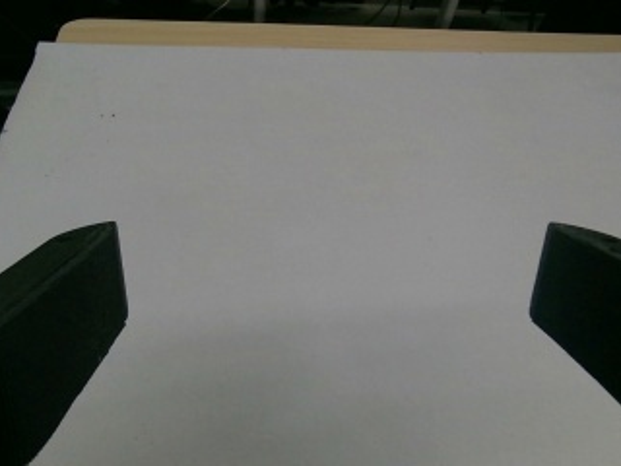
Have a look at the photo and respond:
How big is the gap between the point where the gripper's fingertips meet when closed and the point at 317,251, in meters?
0.125

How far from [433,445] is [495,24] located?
253.5 cm

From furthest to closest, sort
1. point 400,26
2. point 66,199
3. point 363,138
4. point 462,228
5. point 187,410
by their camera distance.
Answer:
point 400,26 → point 363,138 → point 462,228 → point 66,199 → point 187,410

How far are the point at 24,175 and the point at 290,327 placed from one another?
0.602 ft

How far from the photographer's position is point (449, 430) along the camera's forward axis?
18.2 cm

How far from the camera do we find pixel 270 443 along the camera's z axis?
6.65 inches

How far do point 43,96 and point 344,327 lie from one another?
0.269 metres

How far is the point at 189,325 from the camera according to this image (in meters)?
0.198

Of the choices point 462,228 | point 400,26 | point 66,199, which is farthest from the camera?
point 400,26

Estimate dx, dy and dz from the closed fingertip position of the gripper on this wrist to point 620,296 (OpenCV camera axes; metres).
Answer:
(0.049, 0.009, -0.035)

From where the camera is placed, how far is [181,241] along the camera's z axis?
0.229 m

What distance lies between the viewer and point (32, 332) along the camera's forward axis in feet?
0.200

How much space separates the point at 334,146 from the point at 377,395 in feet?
0.572

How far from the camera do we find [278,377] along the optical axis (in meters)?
0.187

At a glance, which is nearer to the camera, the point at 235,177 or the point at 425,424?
the point at 425,424

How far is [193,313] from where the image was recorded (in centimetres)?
20.2

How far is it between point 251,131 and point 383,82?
13.7 centimetres

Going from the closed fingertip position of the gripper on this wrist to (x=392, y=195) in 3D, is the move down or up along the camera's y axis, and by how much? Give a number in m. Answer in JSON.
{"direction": "up", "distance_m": 0.027}

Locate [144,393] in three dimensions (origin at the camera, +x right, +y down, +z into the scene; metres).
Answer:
(-0.070, 0.067, 0.175)

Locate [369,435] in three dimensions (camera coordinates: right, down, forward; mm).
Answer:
(25, 85, 176)

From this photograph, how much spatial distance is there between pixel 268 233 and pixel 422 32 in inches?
15.09

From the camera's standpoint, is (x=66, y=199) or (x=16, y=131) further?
(x=16, y=131)

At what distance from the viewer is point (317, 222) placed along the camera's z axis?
25.1 centimetres

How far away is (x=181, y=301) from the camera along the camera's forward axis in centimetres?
20.5

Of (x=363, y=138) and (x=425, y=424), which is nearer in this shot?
(x=425, y=424)

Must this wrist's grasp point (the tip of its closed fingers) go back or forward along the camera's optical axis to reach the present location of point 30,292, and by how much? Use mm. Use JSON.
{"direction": "back", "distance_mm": 50}

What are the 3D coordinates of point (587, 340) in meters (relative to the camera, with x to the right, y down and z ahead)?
(0.055, 0.021, 0.084)
